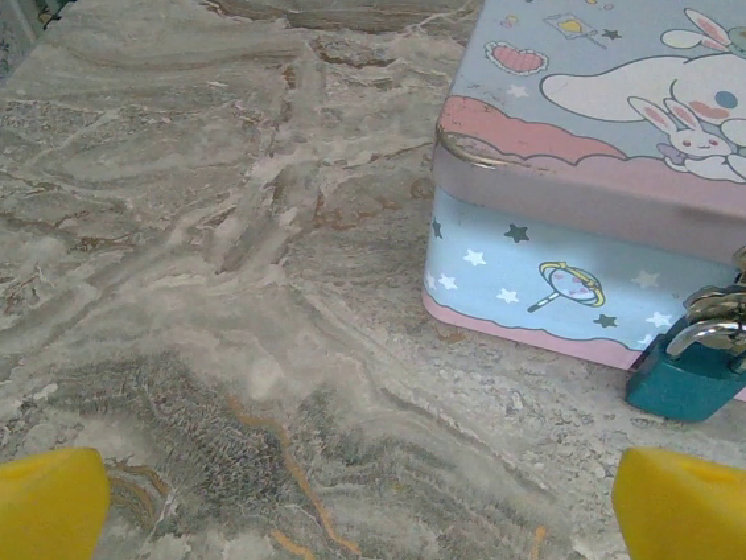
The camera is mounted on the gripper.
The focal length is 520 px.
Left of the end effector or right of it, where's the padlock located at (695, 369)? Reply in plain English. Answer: Aligning the TCP with the padlock located at (695, 369) requires a shift to the right.
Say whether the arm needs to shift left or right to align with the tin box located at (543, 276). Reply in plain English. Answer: To reach the tin box located at (543, 276), the hand has to go right.
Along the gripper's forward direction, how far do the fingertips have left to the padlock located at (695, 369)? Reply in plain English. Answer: Moving straight along its axis, the tool tip reaches the level of the padlock located at (695, 369) after 5.2 cm.
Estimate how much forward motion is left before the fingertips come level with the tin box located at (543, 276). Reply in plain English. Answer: Only counting the approach direction, the tin box located at (543, 276) is forward of the fingertip plane by 6.8 cm.
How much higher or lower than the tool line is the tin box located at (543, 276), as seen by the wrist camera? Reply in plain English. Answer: The end-effector-frame vertical offset from the gripper line to the tin box located at (543, 276) comes out to 0.9 cm up.
